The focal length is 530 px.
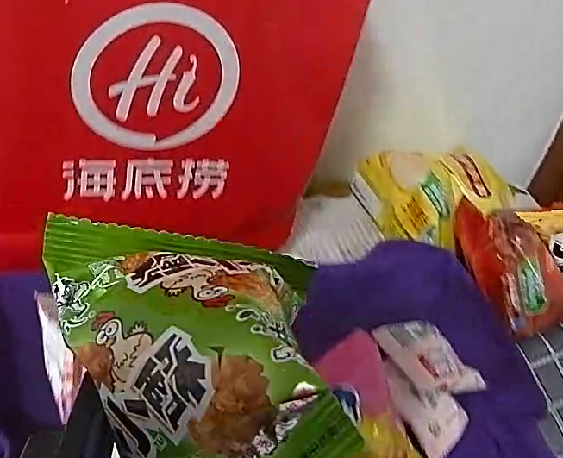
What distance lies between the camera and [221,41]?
248 mm

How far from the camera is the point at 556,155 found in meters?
0.662

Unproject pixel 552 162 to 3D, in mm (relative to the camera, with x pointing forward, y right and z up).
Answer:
(671, 383, 94)

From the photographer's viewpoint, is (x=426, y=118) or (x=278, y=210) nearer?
(x=278, y=210)

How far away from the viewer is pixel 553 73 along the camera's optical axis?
573 millimetres

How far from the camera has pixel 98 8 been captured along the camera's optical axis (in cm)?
21.3

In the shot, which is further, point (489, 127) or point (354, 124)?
point (489, 127)

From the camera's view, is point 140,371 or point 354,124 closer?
point 140,371

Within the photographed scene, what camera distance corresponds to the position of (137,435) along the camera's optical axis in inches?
3.42

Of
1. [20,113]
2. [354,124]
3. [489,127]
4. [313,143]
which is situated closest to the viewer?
[20,113]

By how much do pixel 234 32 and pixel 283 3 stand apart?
0.095 ft

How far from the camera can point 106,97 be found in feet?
0.812

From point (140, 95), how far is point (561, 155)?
0.613 meters

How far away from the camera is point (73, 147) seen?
0.262 meters

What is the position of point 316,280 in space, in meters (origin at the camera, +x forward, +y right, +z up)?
(0.358, 0.024, -0.035)

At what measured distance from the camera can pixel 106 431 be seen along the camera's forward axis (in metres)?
0.093

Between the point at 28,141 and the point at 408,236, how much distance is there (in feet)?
0.994

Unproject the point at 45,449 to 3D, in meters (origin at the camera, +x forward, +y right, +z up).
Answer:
(0.080, -0.040, -0.039)

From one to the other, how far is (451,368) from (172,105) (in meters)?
0.237

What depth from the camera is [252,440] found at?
76 mm

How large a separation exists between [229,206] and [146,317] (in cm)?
24.0

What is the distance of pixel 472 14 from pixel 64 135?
1.317 ft

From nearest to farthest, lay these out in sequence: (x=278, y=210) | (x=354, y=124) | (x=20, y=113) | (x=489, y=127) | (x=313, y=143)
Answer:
(x=20, y=113) < (x=313, y=143) < (x=278, y=210) < (x=354, y=124) < (x=489, y=127)
